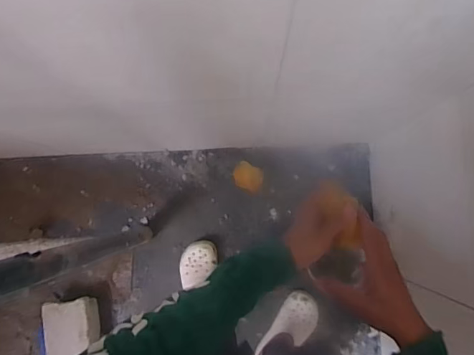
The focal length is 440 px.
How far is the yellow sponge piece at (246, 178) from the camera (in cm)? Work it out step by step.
Edges: (233, 169), (262, 184)
Actual size ~ 10.4 cm
Size in the image = sqrt((262 - 233)**2 + (184 - 169)**2) = 33 px
Distance = focal length * actual size / size in the image = 440 * 10.4 / 33 = 138.7 cm
